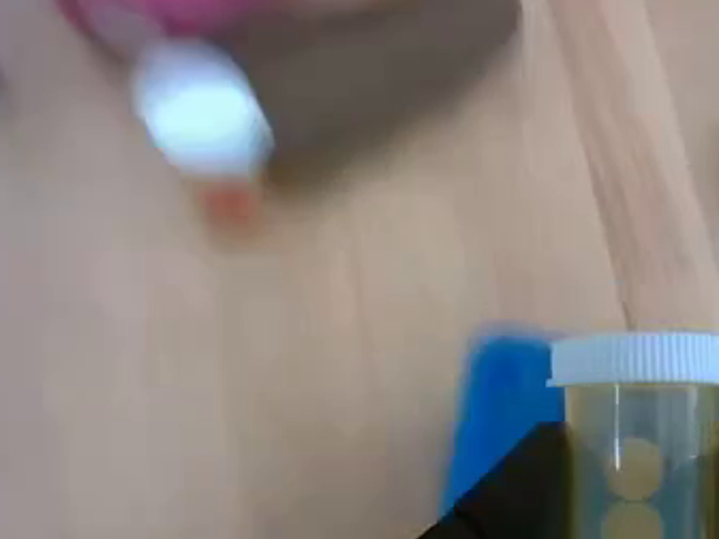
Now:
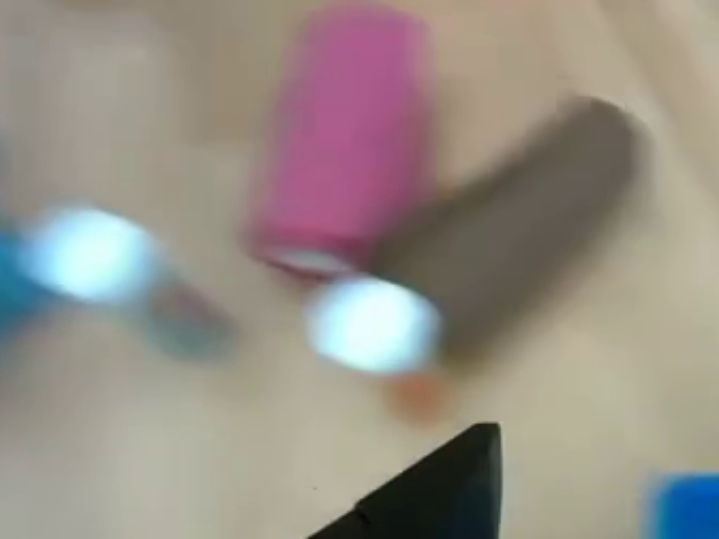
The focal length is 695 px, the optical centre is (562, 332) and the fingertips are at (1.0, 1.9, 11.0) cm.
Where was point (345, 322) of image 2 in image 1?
[169, 106]
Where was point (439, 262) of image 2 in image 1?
[282, 78]
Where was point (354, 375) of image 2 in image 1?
[169, 171]
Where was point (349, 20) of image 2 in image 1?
out of view
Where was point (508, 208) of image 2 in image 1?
[369, 42]
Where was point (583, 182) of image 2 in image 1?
[454, 40]
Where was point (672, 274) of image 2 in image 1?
[520, 155]
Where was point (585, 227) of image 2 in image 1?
[445, 85]
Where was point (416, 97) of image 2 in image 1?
out of view
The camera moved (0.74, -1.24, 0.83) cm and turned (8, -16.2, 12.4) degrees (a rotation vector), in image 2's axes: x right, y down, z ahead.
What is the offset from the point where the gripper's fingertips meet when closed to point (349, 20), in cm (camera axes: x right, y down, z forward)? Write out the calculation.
Same point in image 1: out of view, so can't triangulate
Estimated depth ≈ 27.1 cm
Right of the camera ≈ -8.4 cm
Down from the camera ≈ -12.3 cm
From the fingertips = (right, down, depth) − fingertips = (-8.4, -12.3, 27.1) − (1.0, 1.9, 11.0) = (-9.4, -14.2, 16.1) cm
Would closing now pinch that exact spot? no
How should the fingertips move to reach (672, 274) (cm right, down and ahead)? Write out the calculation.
Same point in image 1: (520, 155)
Lens distortion: small
With the camera's turn undone = (520, 155) rotated by (-8, 16.2, -12.4) degrees = (690, 245)
Shift in y = 245 − 274 = -29 px
Pixels from centre = 245 − 332 = -87 px
Depth = (focal length × move down − pixels from centre × move ahead) / shift = (695 × (-1.24) − (-87) × 0.83) / (-29) = (-861.8 − (-72.21)) / (-29) = -789.59 / (-29) = 27.2 cm
Right of the camera = (x − centre x) × depth / focal length = (672 − 562) × 27.2 / 695 = 4.3 cm
Down from the camera = (y − centre y) × depth / focal length = (274 − 332) × 27.2 / 695 = -2.3 cm
From the fingertips = (right, down, depth) − fingertips = (4.3, -2.3, 27.2) − (1.0, 1.9, 11.0) = (3.3, -4.2, 16.2) cm
Would closing now pinch that exact spot? no
